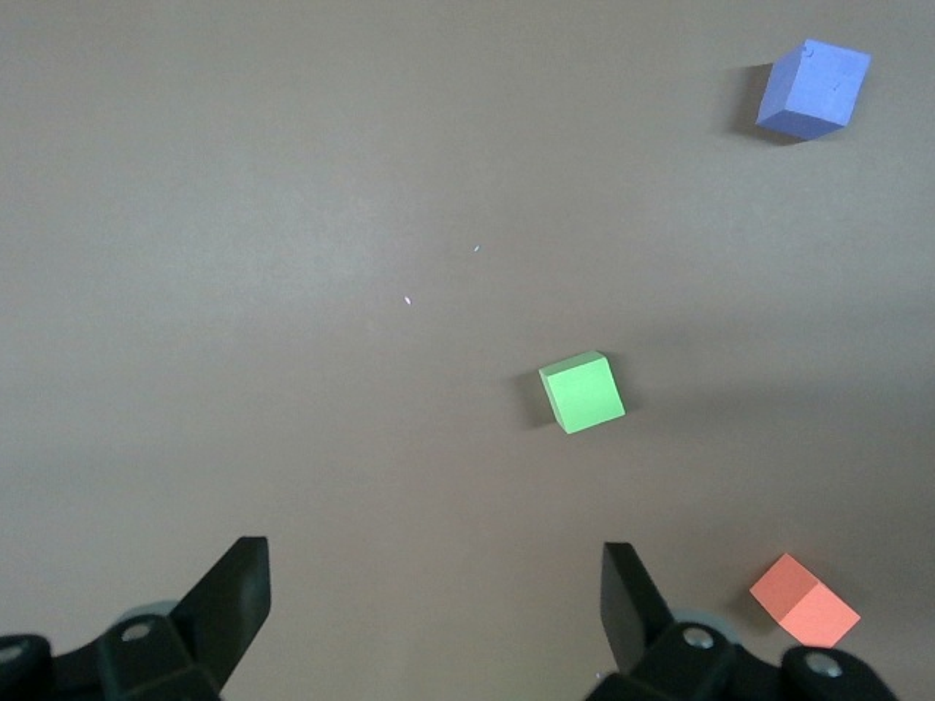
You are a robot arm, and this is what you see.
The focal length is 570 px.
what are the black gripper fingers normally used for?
they're used for grasping and holding objects.

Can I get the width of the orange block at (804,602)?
6.1 centimetres

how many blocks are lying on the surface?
three blocks

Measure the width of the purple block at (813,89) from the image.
8.1 centimetres

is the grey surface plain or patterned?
plain, with a couple of tiny pale specks

